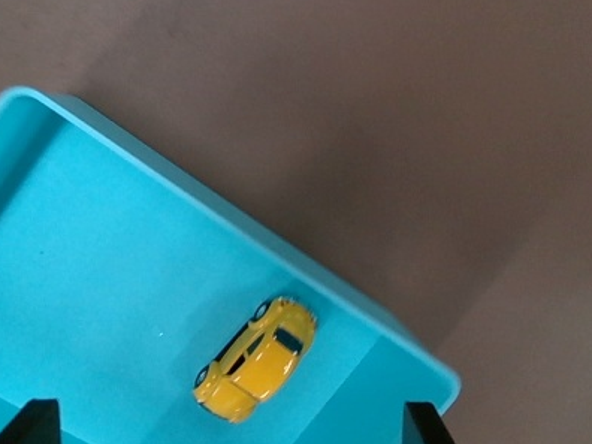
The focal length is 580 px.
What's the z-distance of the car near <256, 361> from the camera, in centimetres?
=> About 40.9 cm from the camera.
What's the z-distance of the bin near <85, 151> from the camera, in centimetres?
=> About 39.6 cm from the camera.
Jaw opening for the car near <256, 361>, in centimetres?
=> It's about 5.0 cm across.
